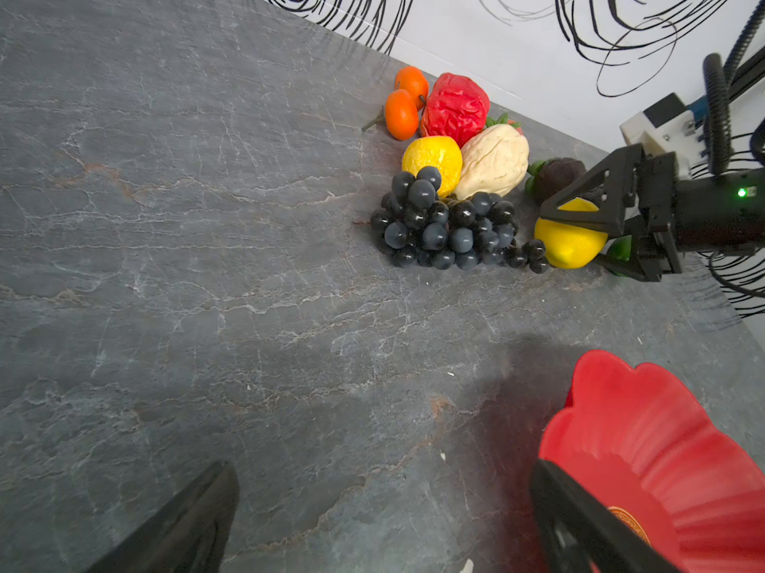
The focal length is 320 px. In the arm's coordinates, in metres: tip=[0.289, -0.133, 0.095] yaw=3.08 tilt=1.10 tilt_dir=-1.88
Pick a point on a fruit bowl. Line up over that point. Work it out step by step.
Fruit bowl: pixel (635, 440)
Going straight down, the gripper lands at: (310, 488)
Gap right in the image ≈ 0.262 m
Gap up in the image ≈ 0.035 m
Image right, in the arm's axes = (cos(yaw), sin(yaw)) = (cos(3.08), sin(3.08)) = (-0.998, 0.062)
Image up, in the arm's axes = (-sin(yaw), cos(yaw)) = (-0.062, -0.998)
Move = gap right × image right + gap up × image up = 0.262 × (-0.998, 0.062) + 0.035 × (-0.062, -0.998) = (-0.264, -0.019) m
New position = tip + move = (0.289, -0.133) + (-0.264, -0.019) = (0.025, -0.152) m
Distance to move = √((-0.264)² + (-0.019)²) = 0.265 m
Already lined up (within 0.02 m)? 0.265 ≥ 0.02, so no
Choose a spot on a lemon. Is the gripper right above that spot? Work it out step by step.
Lemon: pixel (434, 150)
Going straight down, the gripper lands at: (310, 488)
Gap right in the image ≈ 0.067 m
Gap up in the image ≈ 0.236 m
Image right, in the arm's axes = (cos(yaw), sin(yaw)) = (cos(3.08), sin(3.08)) = (-0.998, 0.062)
Image up, in the arm's axes = (-sin(yaw), cos(yaw)) = (-0.062, -0.998)
Move = gap right × image right + gap up × image up = 0.067 × (-0.998, 0.062) + 0.236 × (-0.062, -0.998) = (-0.081, -0.231) m
New position = tip + move = (0.289, -0.133) + (-0.081, -0.231) = (0.208, -0.364) m
Distance to move = √((-0.081)² + (-0.231)²) = 0.245 m
Lined up (within 0.02 m)? 0.245 ≥ 0.02, so no
